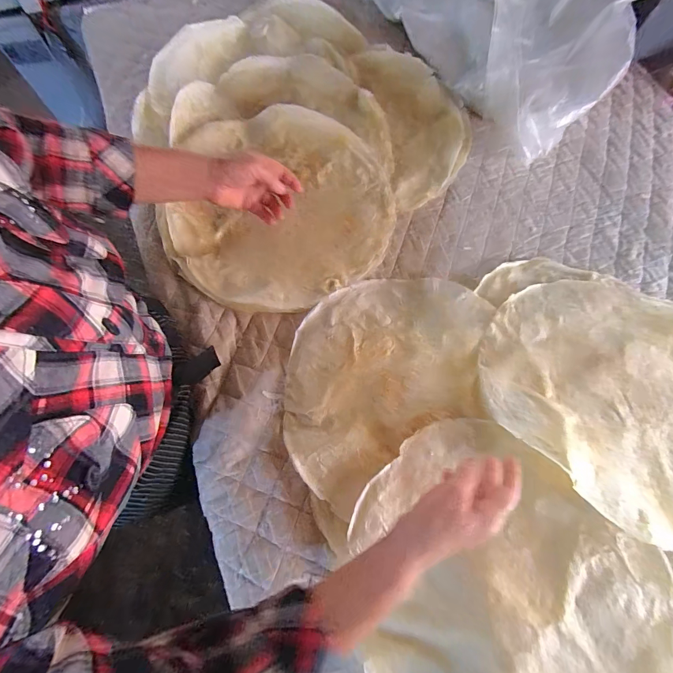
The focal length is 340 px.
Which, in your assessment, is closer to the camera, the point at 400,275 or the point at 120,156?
the point at 120,156

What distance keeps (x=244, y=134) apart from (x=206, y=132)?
0.214 feet

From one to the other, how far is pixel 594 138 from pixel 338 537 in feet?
2.715

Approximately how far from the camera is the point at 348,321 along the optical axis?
51.8 centimetres

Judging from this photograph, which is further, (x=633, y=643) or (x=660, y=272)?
(x=660, y=272)

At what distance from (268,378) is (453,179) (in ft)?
1.577

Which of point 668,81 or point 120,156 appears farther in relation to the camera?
point 668,81

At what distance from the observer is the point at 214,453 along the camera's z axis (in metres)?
0.453

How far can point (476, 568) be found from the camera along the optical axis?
1.294 ft

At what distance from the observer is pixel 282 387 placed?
483mm

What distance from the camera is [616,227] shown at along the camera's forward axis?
0.597 meters

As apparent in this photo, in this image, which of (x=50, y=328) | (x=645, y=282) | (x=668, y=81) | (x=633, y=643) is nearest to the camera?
(x=50, y=328)

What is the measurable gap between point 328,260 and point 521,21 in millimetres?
500

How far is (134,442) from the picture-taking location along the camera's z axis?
0.266 meters

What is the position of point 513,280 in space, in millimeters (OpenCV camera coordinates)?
(288, -91, 557)

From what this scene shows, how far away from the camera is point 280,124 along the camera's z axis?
60.5 cm

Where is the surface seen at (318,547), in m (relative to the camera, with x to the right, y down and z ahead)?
(-0.022, 0.259, 0.421)

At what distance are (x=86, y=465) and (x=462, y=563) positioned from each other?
1.314ft

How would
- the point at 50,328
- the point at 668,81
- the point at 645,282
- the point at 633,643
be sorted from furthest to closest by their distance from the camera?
the point at 668,81 > the point at 645,282 > the point at 633,643 > the point at 50,328

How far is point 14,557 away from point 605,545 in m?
0.536

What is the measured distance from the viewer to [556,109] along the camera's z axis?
56.0 centimetres

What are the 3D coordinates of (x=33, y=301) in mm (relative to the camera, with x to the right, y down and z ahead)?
(-167, -19, 189)

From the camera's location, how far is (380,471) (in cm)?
43.1
